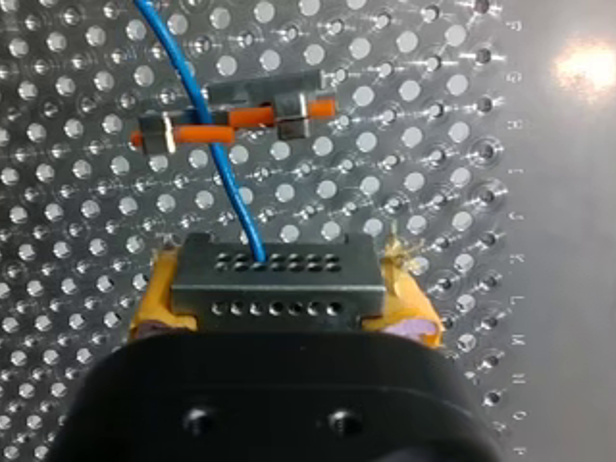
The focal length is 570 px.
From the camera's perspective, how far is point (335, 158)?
270 millimetres

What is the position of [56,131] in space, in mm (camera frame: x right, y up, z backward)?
(-125, 49, -281)

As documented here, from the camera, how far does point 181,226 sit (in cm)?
28.7

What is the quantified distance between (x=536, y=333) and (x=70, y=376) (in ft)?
0.807

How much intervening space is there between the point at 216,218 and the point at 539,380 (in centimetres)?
17.6

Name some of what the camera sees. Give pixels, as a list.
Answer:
- grey connector (274,262)
- blue cable (230,178)

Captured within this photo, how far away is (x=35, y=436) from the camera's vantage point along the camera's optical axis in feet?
1.076

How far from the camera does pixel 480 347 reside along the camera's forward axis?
28.5cm

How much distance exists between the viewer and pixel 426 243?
275 mm

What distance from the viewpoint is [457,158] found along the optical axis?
264mm

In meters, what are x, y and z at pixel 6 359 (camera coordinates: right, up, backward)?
(-0.170, -0.072, -0.317)

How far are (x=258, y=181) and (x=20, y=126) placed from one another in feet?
0.407

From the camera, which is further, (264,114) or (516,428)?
(516,428)

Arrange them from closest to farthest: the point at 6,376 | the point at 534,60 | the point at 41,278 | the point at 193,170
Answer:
the point at 534,60
the point at 193,170
the point at 41,278
the point at 6,376

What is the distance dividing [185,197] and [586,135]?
18.3 cm

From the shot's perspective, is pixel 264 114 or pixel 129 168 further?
pixel 129 168

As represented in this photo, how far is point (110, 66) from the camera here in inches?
10.64

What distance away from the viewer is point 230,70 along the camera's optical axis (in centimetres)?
26.4
